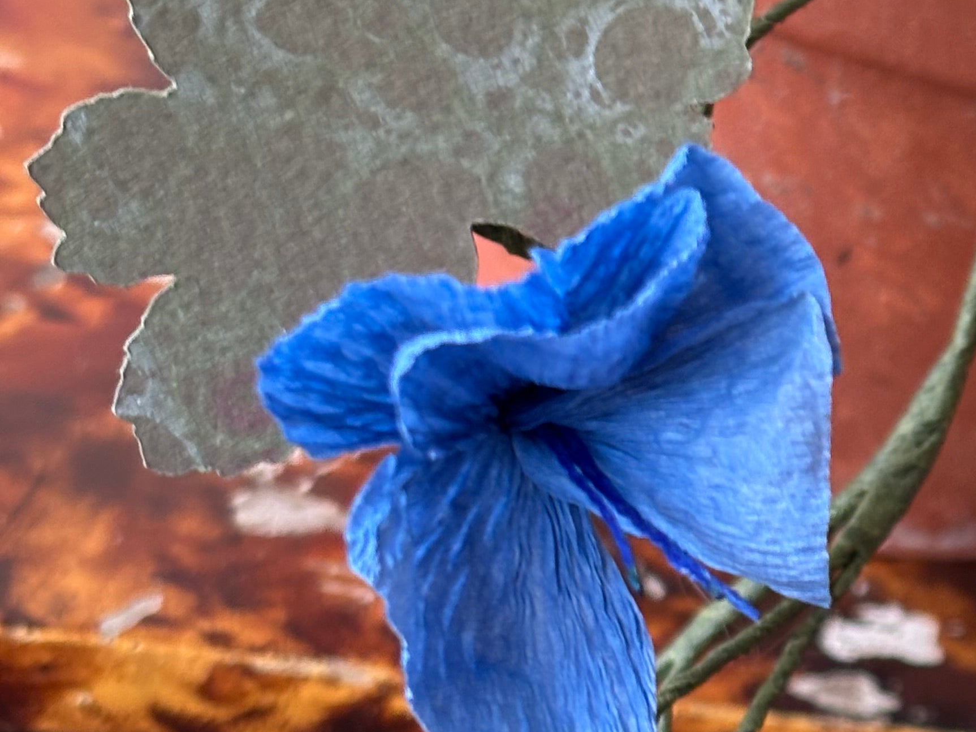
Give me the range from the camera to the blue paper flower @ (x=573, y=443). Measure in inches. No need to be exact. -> 8 inches.
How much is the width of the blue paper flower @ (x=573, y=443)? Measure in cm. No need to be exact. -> 4 centimeters.
